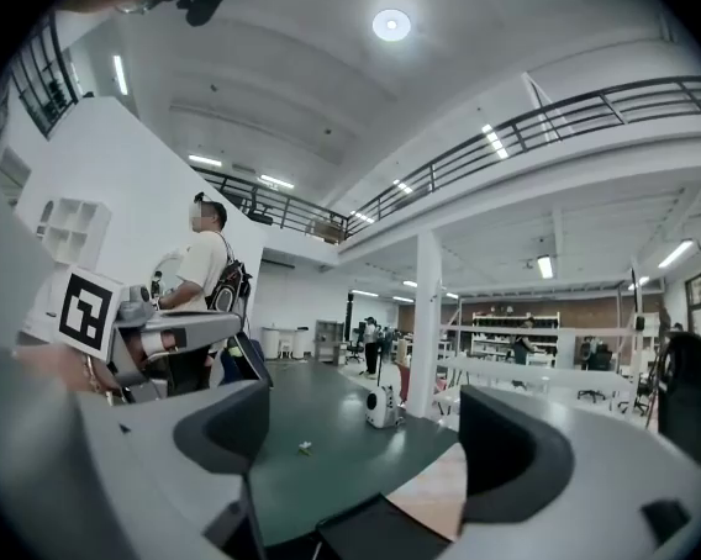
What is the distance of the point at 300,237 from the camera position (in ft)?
12.896

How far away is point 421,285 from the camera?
2.183m

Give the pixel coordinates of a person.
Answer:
(204, 267)

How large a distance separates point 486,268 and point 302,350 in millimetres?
5027

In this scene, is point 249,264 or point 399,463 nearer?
point 399,463

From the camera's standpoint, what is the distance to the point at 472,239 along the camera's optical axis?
2.739 metres

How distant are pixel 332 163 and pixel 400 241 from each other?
4.570m

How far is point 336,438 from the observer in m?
1.396

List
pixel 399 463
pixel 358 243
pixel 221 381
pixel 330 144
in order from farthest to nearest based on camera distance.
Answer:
pixel 330 144 → pixel 358 243 → pixel 221 381 → pixel 399 463

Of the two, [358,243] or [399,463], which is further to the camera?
[358,243]

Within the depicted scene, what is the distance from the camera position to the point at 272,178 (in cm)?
621.0

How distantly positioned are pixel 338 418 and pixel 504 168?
3.214 metres

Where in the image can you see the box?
[389, 543]

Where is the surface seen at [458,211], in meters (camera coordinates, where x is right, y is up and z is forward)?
(1.228, 0.809, 1.900)

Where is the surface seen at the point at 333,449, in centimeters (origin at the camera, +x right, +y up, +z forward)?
(-16.2, -143.2, 122.2)

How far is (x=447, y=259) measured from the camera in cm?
365.9

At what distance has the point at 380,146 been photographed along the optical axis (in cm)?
403.0

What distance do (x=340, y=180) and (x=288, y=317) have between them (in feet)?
14.651

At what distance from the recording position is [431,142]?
452.0cm
